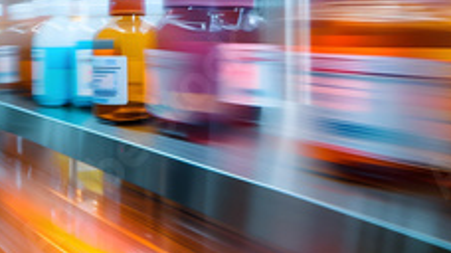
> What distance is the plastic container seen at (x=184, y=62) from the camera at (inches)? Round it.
The plastic container seen at (x=184, y=62) sits about 19 inches away.
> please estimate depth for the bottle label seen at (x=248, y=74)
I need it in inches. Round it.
That's 18 inches.
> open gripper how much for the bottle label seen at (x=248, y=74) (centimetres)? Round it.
Probably around 5 centimetres.
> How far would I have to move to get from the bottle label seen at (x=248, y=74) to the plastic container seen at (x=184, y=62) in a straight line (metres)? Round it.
About 0.06 metres.
